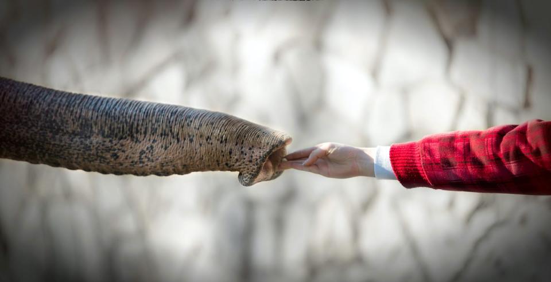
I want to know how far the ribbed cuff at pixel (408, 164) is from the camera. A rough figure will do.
roughly 147cm
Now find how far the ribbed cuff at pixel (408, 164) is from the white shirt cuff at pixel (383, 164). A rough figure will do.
roughly 7cm
